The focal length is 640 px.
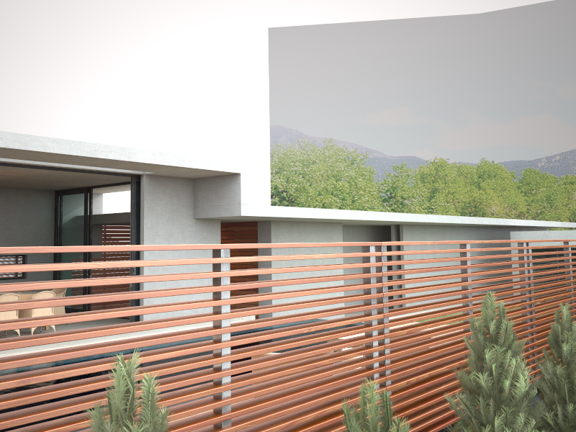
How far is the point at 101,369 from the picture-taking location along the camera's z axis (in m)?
3.24

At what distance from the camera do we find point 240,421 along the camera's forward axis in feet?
13.4

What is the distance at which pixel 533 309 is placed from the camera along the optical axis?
8.20m

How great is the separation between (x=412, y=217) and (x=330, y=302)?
1523cm

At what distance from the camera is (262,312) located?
420 cm

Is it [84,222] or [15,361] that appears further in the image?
[84,222]

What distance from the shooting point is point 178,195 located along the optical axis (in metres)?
14.3

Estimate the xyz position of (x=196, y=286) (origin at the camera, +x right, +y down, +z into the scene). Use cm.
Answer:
(-55, 43, 389)

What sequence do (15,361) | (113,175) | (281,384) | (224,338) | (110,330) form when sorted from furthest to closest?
(113,175)
(281,384)
(224,338)
(110,330)
(15,361)

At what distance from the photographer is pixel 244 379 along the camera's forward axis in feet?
13.5

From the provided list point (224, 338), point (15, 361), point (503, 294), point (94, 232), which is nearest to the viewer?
point (15, 361)

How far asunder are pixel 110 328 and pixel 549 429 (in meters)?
5.02

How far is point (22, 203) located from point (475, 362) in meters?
14.1

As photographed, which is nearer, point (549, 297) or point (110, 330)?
point (110, 330)

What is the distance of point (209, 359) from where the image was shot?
12.6ft

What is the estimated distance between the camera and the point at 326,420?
472cm

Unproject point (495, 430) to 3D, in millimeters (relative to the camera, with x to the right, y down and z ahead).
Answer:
(1599, 1653, 5082)

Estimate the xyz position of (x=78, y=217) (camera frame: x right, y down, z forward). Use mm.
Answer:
(-5472, 29, 16458)

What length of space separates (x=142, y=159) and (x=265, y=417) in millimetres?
8239

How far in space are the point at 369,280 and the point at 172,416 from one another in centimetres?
226

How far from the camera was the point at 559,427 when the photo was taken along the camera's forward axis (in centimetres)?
647

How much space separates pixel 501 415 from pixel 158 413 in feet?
11.0

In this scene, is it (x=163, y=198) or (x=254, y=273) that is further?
(x=163, y=198)
